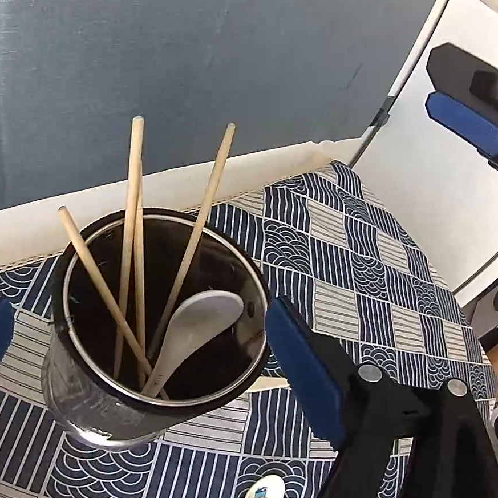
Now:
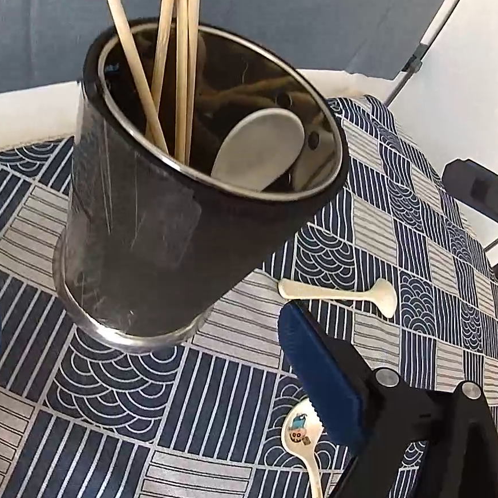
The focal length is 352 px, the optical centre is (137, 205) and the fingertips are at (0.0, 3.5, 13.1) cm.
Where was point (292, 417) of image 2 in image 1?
[254, 490]
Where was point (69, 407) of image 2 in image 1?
[65, 495]
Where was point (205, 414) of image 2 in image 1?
[177, 494]
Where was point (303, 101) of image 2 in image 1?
[240, 277]
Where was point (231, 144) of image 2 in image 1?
[181, 313]
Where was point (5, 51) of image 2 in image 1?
out of view
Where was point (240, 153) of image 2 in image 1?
[189, 318]
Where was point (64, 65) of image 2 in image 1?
[37, 187]
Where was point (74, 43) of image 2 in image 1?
[46, 166]
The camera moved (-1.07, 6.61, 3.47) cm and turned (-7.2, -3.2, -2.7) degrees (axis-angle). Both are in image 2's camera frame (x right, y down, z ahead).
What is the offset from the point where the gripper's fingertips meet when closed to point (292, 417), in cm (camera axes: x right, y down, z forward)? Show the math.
Same point in image 1: (254, 490)
Lens distortion: noticeable, but triangulation still works here
With the camera's turn undone = (254, 490) rotated by (7.2, 3.2, 2.7) degrees = (253, 433)
Disparity in x = 253 - 292 = -39 px
Pixels from centre = 253 - 137 = 116 px
Depth = (focal length * move right - pixels from centre * move ahead) / disparity = (352 * (-1.07) - 116 * 3.47) / (-39) = (-376.64 - 402.52) / (-39) = -779.16 / (-39) = 20.0 cm
Right of the camera ~ 11.1 cm
Down from the camera ~ 15.2 cm
From the fingertips = (right, down, depth) - fingertips = (11.1, 15.2, 20.0) - (0.0, 3.5, 13.1) = (11.1, 11.7, 6.9) cm
Between the fingers? no
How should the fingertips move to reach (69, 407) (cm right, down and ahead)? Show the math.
Same point in image 1: (65, 495)
Lens distortion: too large to triangulate
Estimated depth ~ 18.6 cm
Right of the camera ~ -4.1 cm
Down from the camera ~ 12.3 cm
From the fingertips = (right, down, depth) - fingertips = (-4.1, 12.3, 18.6) - (0.0, 3.5, 13.1) = (-4.1, 8.8, 5.5) cm
Between the fingers? no
